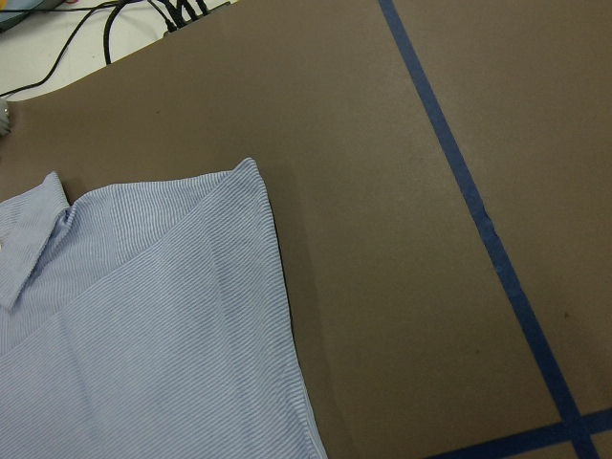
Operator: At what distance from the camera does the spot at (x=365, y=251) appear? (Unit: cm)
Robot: 30.3 cm
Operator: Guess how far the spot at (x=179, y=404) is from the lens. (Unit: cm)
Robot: 30.2 cm
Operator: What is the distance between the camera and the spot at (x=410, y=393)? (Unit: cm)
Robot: 26.8 cm
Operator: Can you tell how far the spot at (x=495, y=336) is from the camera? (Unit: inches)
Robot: 10.4 in
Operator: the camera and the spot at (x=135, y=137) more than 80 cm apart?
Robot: No
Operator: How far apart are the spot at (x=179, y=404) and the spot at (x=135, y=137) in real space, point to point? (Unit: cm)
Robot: 23.1 cm
